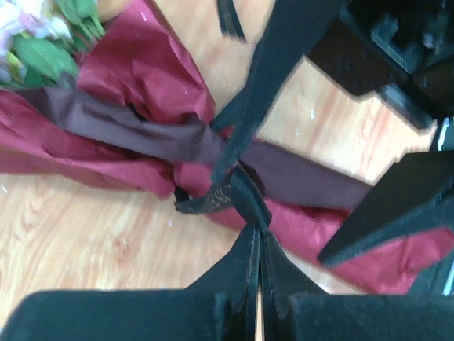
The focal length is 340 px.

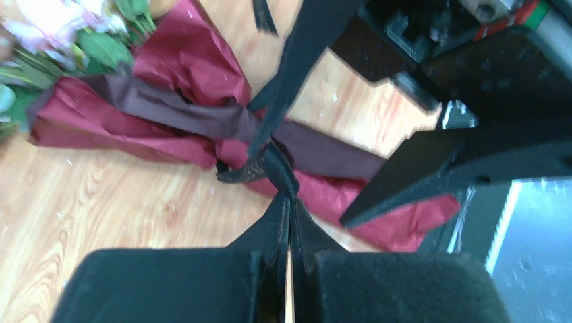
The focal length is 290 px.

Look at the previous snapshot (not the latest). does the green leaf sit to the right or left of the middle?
left

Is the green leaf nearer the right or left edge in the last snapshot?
left

